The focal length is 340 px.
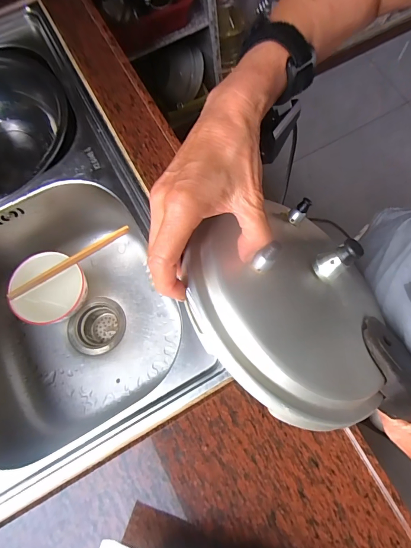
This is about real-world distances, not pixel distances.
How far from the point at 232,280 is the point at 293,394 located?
88 mm

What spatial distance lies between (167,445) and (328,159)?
1.462 metres

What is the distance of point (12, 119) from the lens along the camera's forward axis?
2.354 feet

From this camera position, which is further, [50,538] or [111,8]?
[111,8]

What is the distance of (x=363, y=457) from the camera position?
1.277 feet

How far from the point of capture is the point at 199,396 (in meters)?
0.436

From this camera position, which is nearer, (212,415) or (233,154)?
(233,154)

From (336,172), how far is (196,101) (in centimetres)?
71.6

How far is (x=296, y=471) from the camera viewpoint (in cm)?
39.8

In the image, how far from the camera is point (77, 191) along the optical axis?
1.916 ft

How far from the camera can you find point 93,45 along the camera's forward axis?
0.602 meters

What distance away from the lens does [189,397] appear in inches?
17.27

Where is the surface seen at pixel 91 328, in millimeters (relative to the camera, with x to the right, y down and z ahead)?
(-225, 108, 731)

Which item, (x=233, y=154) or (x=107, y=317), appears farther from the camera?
(x=107, y=317)

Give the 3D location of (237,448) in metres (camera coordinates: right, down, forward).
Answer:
(0.042, 0.204, 0.409)

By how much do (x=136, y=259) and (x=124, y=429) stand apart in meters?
0.353

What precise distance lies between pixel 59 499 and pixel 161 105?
1.297 metres

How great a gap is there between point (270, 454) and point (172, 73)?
1320 millimetres

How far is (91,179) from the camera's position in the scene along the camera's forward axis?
22.19 inches

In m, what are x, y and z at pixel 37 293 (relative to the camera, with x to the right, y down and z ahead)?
(-0.291, 0.031, 0.640)

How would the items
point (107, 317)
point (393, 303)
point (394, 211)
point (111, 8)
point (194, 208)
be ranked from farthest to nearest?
point (111, 8), point (107, 317), point (394, 211), point (393, 303), point (194, 208)

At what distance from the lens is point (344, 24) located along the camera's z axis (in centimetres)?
25.6

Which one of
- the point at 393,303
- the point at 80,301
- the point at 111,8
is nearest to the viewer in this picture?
the point at 393,303
